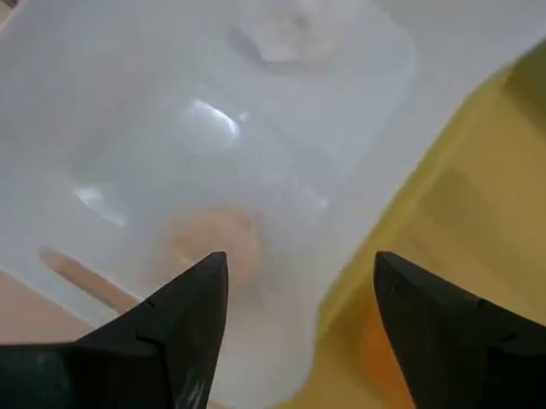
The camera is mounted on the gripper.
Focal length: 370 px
- Give the fingertip-relative position of the white bin located at (183, 148), gripper frame. Measure in inches. Roughly is fine. Count right and up and forward as positive.
= (-2, +1, +4)
